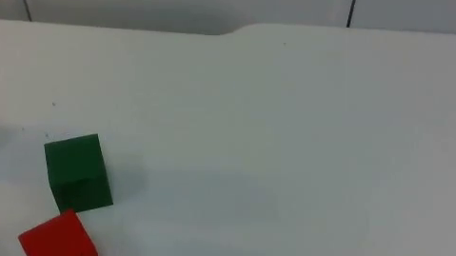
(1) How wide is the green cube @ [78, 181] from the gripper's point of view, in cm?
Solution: 4.9 cm
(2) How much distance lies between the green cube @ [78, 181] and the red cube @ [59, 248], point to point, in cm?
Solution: 7.1 cm
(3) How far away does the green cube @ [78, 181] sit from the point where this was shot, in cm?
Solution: 51.3 cm
